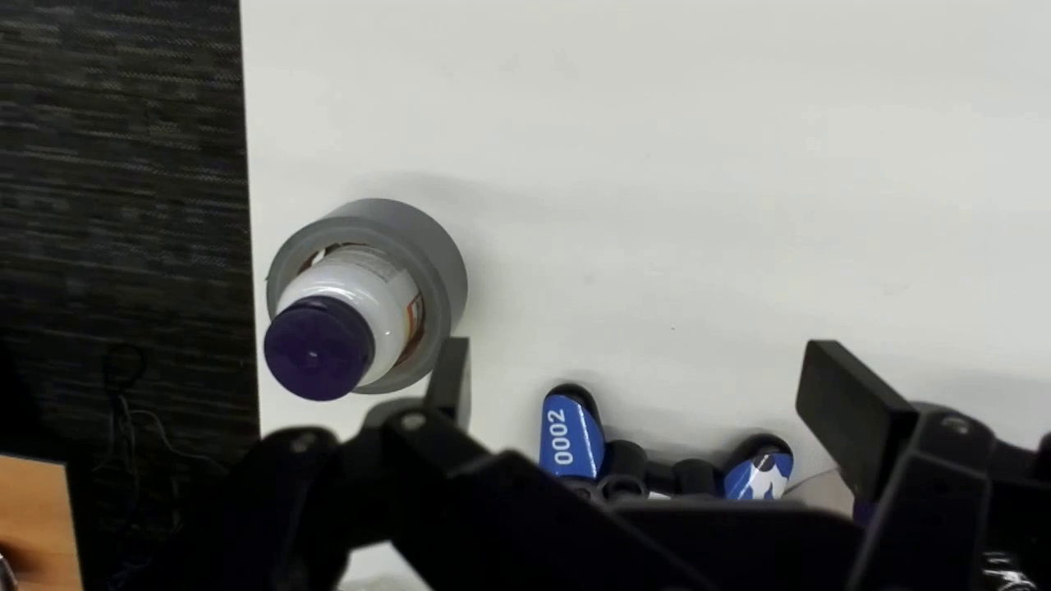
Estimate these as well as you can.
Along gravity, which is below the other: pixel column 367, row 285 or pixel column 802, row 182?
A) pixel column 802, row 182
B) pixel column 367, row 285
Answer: A
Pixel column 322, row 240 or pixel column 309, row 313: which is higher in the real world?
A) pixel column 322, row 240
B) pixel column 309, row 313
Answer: B
